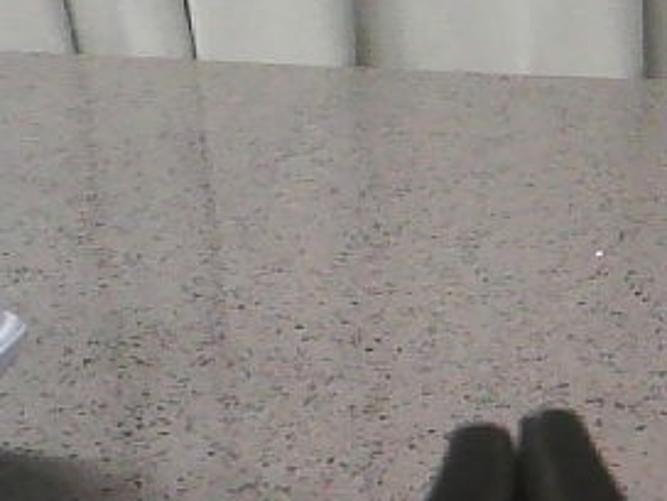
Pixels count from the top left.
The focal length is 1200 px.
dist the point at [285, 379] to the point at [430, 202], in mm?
It comes to 142 mm.
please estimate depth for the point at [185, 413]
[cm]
I'd estimate 40.9 cm.
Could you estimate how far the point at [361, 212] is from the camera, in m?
The point at [361, 212] sits about 0.528 m away.
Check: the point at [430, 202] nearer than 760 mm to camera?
Yep.
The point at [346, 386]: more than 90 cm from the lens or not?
Nope.
